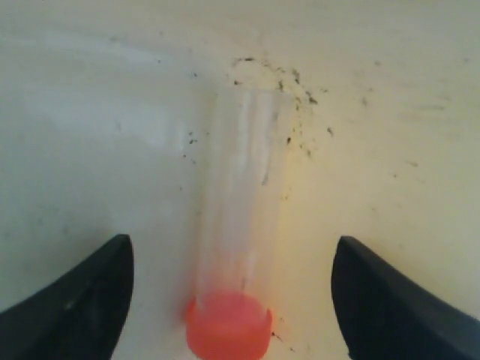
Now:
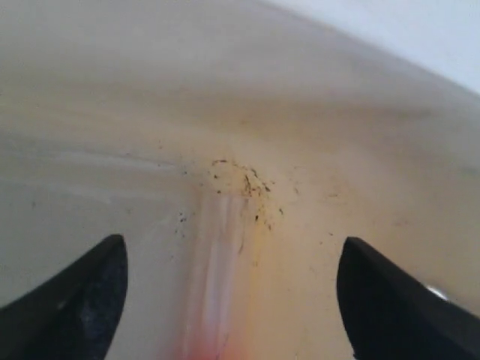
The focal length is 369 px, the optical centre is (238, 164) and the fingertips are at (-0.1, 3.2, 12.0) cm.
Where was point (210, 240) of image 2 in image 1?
[227, 167]
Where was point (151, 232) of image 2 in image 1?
[150, 157]
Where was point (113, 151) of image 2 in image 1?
[92, 36]
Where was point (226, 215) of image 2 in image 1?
[246, 135]
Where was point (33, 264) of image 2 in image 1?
out of view
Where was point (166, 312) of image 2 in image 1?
[173, 256]
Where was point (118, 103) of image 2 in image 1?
out of view
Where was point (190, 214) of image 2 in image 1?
[201, 133]
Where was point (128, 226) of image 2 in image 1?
[120, 150]
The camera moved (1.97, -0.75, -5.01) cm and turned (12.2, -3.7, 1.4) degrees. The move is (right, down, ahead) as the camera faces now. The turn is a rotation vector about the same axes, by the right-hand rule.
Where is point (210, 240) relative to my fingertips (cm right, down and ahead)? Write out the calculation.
Match in image 1: (227, 167)
Lens distortion: small
Without the rotation = (227, 167) rotated by (-12.2, 3.7, -1.4) degrees = (252, 247)
Parallax in x = 252 - 210 = 42 px
Pixels from centre = 252 - 238 = 14 px
Depth = (focal length * move right - pixels from centre * move ahead) / parallax = (369 * 1.97 - 14 * (-5.01)) / 42 = (726.93 - (-70.14)) / 42 = 797.07 / 42 = 19.0 cm
Right of the camera = (x - centre x) * depth / focal length = (210 - 238) * 19.0 / 369 = -1.4 cm
Down from the camera = (y - centre y) * depth / focal length = (240 - 164) * 19.0 / 369 = 3.9 cm
Offset = (right, down, depth) - fingertips = (-1.4, 3.9, 19.0) - (-0.1, 3.2, 12.0) = (-1.3, 0.7, 7.0) cm
Between the fingers? no
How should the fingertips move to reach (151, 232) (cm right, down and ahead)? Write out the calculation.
Match in image 1: (150, 157)
Lens distortion: small
Without the rotation = (150, 157) rotated by (-12.2, 3.7, -1.4) degrees = (174, 238)
Parallax in x = 174 - 151 = 23 px
Pixels from centre = 174 - 238 = -64 px
Depth = (focal length * move right - pixels from centre * move ahead) / parallax = (369 * 1.97 - (-64) * (-5.01)) / 23 = (726.93 - 320.64) / 23 = 406.29 / 23 = 17.7 cm
Right of the camera = (x - centre x) * depth / focal length = (151 - 238) * 17.7 / 369 = -4.2 cm
Down from the camera = (y - centre y) * depth / focal length = (232 - 164) * 17.7 / 369 = 3.3 cm
Offset = (right, down, depth) - fingertips = (-4.2, 3.3, 17.7) - (-0.1, 3.2, 12.0) = (-4.1, 0.1, 5.7) cm
Between the fingers? no
